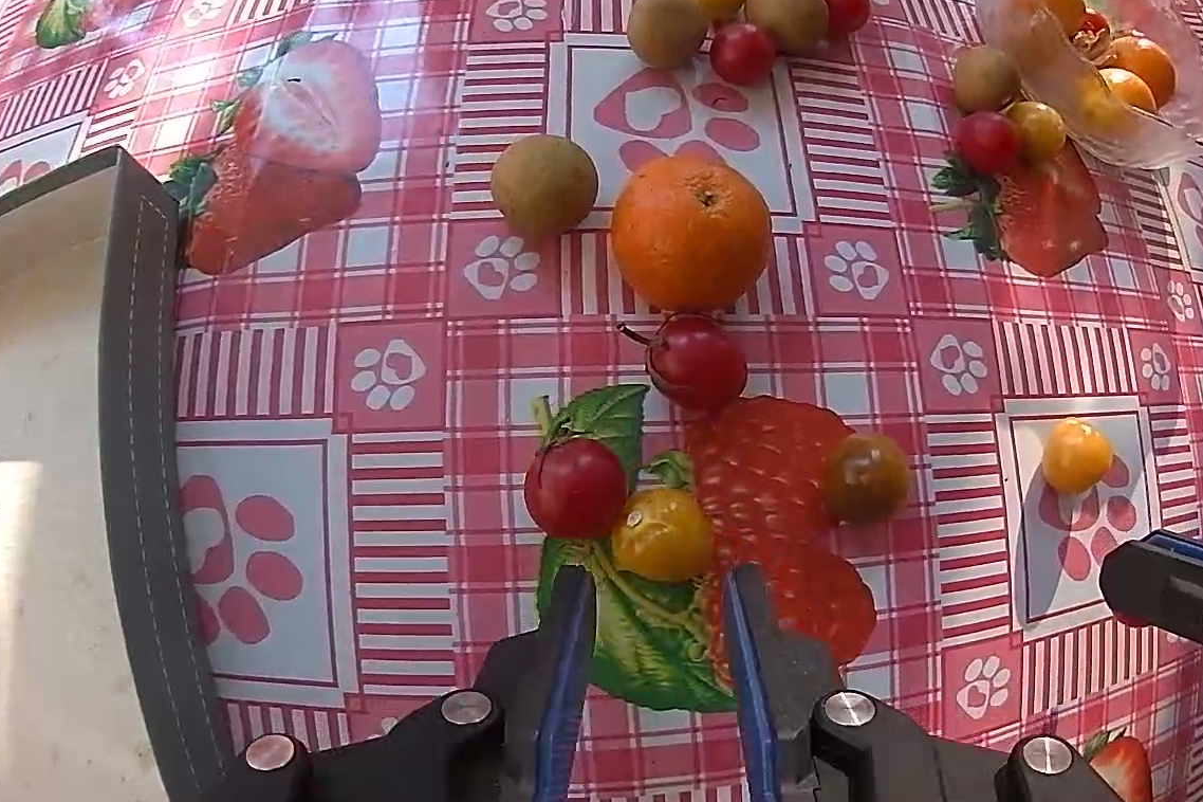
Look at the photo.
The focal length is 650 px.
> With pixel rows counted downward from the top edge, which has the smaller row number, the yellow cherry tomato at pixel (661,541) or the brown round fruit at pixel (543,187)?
the brown round fruit
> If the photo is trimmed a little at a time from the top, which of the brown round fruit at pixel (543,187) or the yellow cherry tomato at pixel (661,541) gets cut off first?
the brown round fruit
